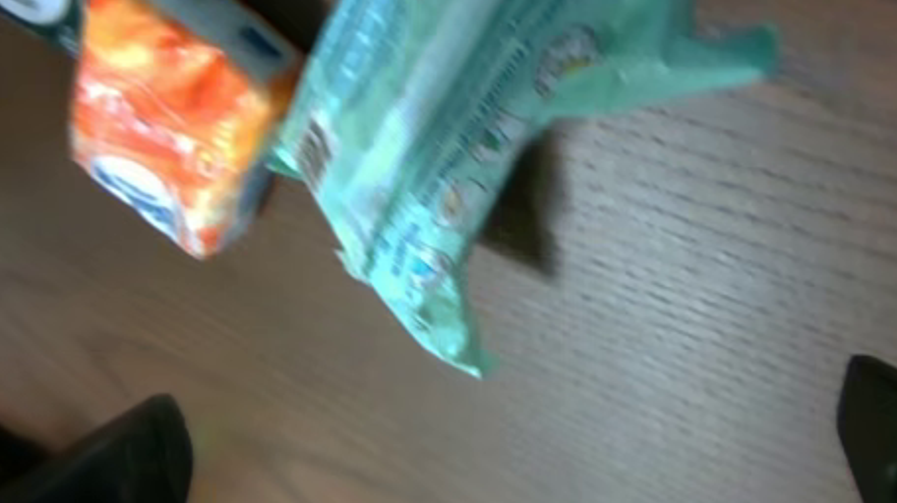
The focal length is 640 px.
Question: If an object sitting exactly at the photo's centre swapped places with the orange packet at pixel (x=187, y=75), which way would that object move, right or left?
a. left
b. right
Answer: a

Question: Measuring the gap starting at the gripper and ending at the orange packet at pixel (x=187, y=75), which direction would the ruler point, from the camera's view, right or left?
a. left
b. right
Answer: a

